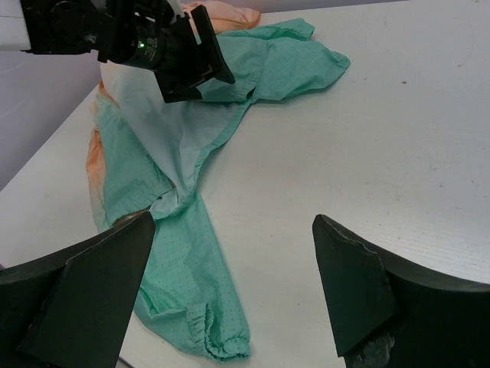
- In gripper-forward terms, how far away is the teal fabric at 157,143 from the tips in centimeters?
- That'd be 28.4 cm.
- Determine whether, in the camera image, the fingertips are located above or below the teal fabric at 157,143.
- The fingertips appear below the teal fabric at 157,143 in the camera image.
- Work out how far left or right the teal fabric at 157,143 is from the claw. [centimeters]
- 14.0 cm left, more or less.
